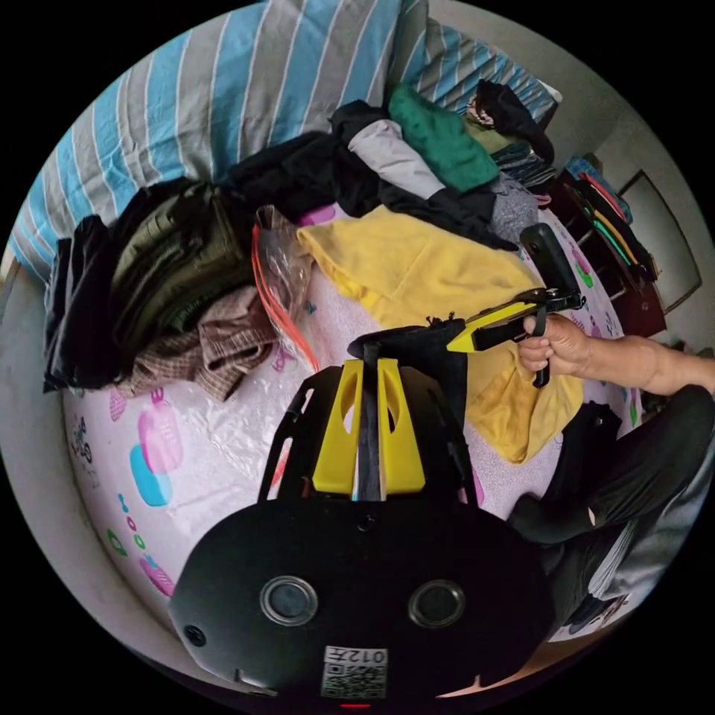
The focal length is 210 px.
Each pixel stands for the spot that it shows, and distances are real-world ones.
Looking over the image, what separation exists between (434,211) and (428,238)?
0.439 feet

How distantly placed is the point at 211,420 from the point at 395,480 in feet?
1.312

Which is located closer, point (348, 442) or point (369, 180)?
point (348, 442)

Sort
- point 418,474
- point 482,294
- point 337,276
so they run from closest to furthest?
point 418,474, point 482,294, point 337,276

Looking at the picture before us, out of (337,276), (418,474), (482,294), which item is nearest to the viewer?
(418,474)

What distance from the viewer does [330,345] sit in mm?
392

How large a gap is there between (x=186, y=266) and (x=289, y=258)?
19.5 centimetres

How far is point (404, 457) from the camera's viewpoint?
0.070 metres

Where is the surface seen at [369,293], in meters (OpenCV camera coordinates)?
(0.016, -0.125, 0.358)

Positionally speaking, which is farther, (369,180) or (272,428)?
(369,180)

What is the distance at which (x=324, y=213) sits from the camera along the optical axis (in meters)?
0.469

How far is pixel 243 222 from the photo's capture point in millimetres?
334

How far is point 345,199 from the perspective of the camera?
43.2 centimetres

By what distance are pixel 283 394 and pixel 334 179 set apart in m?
0.529

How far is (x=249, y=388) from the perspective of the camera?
1.156 feet

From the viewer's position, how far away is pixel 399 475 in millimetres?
64

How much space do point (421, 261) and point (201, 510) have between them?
24.52 inches

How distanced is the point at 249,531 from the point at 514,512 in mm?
724

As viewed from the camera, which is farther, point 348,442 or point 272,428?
point 272,428

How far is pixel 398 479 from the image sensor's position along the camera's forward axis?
0.207 feet

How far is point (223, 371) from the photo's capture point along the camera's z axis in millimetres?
306

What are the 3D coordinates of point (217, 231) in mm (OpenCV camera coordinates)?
(-259, -239, 281)

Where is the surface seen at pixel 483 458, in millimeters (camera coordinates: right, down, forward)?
(325, 249, 466)
